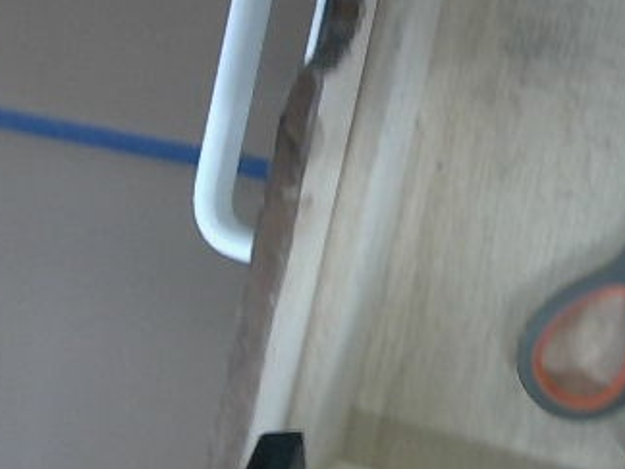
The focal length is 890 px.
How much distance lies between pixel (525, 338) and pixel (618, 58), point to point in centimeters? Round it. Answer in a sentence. I'd say 9 cm.
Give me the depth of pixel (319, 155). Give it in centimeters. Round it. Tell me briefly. Looks like 24 cm.
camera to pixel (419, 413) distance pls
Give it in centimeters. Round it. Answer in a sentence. I'd estimate 30 cm.
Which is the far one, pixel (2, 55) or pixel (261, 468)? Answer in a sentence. Pixel (2, 55) is the farther one.
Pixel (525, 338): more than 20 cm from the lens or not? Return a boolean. True
